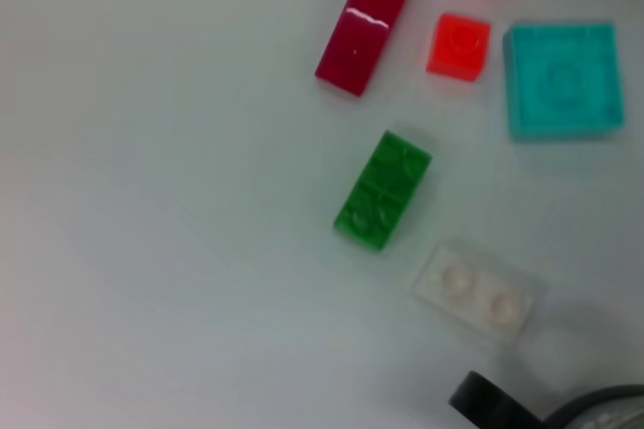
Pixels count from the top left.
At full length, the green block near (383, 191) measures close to 0.032 m.
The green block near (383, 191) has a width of 0.016 m.
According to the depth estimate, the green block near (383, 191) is 0.215 m from the camera.
